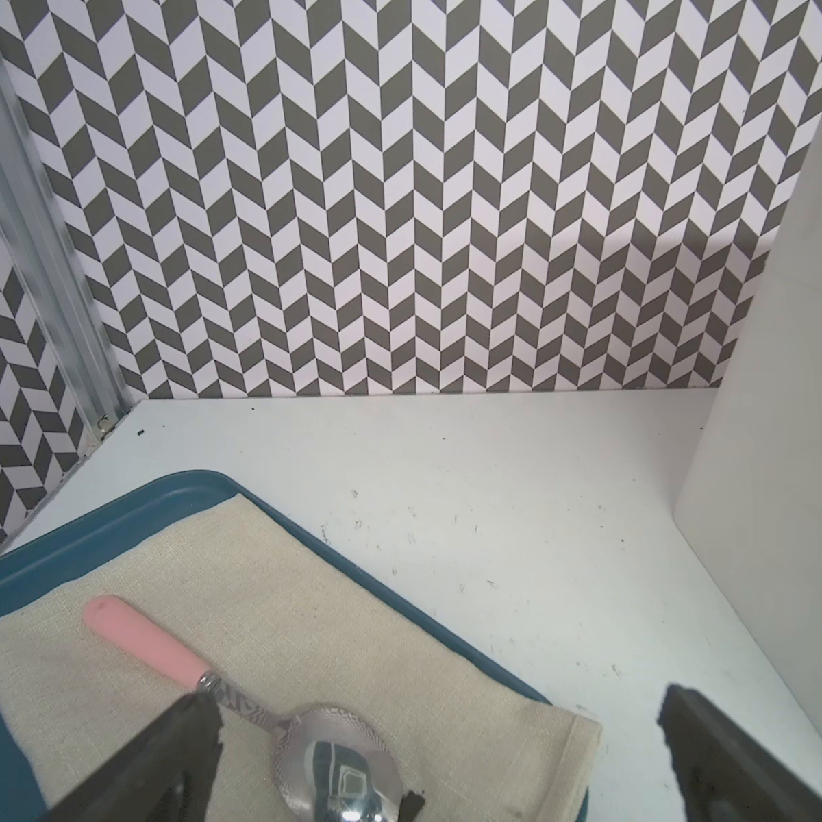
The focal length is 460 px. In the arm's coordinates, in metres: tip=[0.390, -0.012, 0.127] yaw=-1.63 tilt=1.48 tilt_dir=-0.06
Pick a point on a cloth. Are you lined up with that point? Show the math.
Cloth: at (292, 604)
Spot straight below the gripper: below the image
Error right in the image ≈ -0.069 m
Error up in the image ≈ 0.113 m
Image right, in the arm's axes = (cos(yaw), sin(yaw)) = (cos(-1.63), sin(-1.63)) = (-0.059, -0.998)
Image up, in the arm's axes = (-sin(yaw), cos(yaw)) = (0.998, -0.059)
Move = error right × image right + error up × image up = -0.069 × (-0.059, -0.998) + 0.113 × (0.998, -0.059) = (0.117, 0.062) m
Target = tip + move = (0.390, -0.012) + (0.117, 0.062) = (0.507, 0.050) m
Distance to move = √(0.117² + 0.062²) = 0.132 m
Lined up (within 0.02 m)? 0.132 ≥ 0.02, so no
